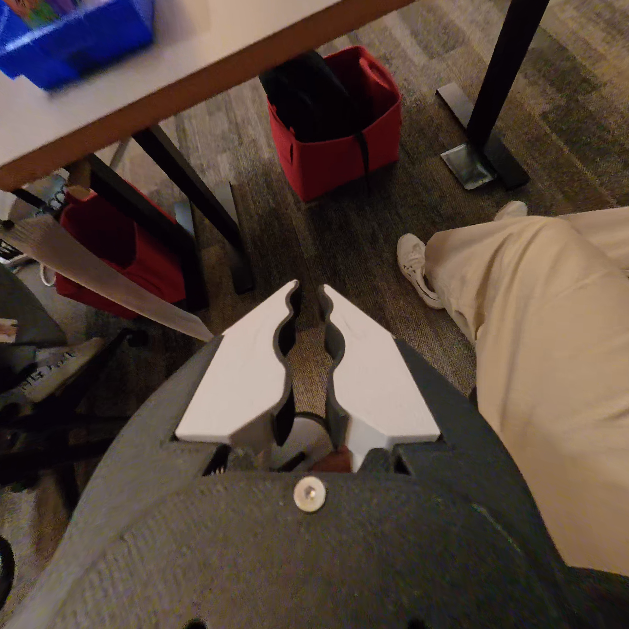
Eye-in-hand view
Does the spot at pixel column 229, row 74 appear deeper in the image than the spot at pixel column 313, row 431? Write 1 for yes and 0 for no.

0

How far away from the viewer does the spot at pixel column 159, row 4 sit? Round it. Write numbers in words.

Fifteen inches.

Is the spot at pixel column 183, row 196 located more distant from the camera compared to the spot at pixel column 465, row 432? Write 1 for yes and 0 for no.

1

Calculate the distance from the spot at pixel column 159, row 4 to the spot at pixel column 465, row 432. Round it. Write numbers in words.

Twenty-five inches.

